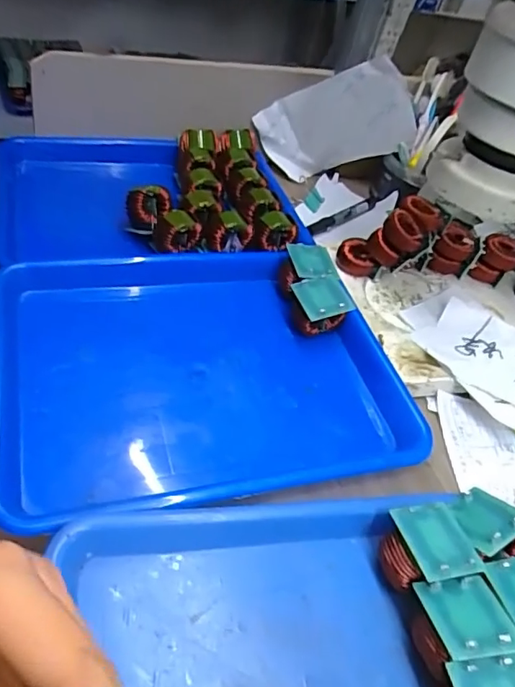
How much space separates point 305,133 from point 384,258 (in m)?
0.264

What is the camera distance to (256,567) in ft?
1.114

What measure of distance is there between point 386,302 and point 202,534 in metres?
0.314

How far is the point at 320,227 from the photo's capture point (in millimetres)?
647

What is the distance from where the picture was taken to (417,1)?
1.268 metres

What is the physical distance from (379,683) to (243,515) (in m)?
0.124

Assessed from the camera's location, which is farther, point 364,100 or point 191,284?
point 364,100

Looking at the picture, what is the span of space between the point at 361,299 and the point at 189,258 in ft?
0.599

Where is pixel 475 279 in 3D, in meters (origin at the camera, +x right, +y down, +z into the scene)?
(0.243, -0.073, 0.593)

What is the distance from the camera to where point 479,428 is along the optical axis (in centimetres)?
48.2

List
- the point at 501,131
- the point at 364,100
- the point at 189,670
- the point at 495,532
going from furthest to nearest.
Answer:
1. the point at 364,100
2. the point at 501,131
3. the point at 495,532
4. the point at 189,670

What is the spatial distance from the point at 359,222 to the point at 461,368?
277 millimetres

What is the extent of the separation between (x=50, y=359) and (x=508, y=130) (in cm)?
39.5

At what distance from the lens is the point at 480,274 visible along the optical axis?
0.588m

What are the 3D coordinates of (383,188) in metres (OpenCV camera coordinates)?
(0.173, -0.217, 0.715)

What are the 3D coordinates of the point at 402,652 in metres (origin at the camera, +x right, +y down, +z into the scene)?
(0.090, 0.194, 0.335)

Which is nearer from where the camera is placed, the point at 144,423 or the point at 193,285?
the point at 144,423

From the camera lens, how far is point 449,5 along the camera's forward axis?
1323 mm

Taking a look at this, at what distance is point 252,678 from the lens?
30.1 cm

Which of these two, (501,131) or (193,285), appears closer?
(501,131)

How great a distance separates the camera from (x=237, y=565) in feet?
1.107

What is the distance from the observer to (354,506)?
0.362 m

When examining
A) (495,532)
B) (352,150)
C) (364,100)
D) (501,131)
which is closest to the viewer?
(495,532)
